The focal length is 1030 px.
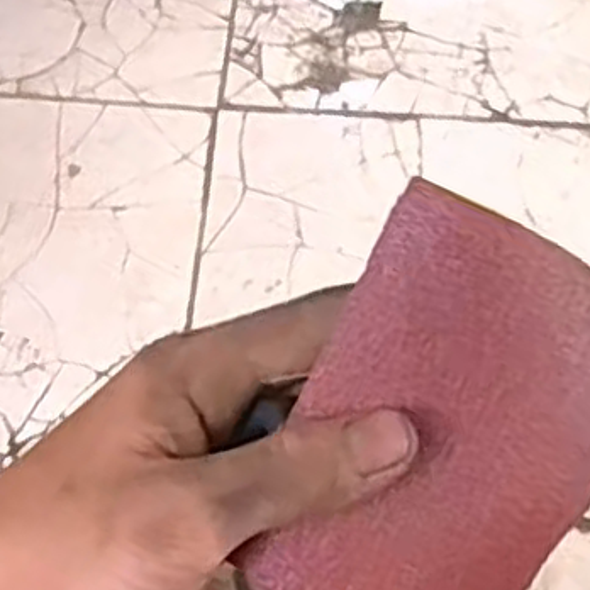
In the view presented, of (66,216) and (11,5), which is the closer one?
(66,216)

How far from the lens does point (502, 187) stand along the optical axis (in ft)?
3.21

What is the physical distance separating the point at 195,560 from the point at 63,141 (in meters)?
0.83

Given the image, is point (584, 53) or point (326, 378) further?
point (584, 53)

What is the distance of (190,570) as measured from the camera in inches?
8.63

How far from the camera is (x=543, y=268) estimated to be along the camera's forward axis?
0.24m

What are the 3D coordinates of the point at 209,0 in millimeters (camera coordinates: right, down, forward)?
(-94, -321, 1116)

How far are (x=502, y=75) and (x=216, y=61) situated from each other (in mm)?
292

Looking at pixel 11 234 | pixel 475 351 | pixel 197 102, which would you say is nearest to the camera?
pixel 475 351

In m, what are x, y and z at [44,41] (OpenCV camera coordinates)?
(-0.265, -0.269, 1.074)

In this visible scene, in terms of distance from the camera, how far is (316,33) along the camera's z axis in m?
1.09

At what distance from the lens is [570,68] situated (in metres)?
1.05

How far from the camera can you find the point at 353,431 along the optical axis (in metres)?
0.23

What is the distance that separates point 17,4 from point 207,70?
0.23 meters

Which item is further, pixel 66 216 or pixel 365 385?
pixel 66 216

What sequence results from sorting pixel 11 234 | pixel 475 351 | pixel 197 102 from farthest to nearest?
pixel 197 102 → pixel 11 234 → pixel 475 351

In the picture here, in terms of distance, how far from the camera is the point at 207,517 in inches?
8.57

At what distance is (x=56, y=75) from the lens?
1052mm

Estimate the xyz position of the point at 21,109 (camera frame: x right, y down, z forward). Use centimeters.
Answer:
(-27.7, -18.8, 102.4)

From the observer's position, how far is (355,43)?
1.08m

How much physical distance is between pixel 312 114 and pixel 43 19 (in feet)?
1.04

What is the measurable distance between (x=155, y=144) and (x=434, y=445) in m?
0.80
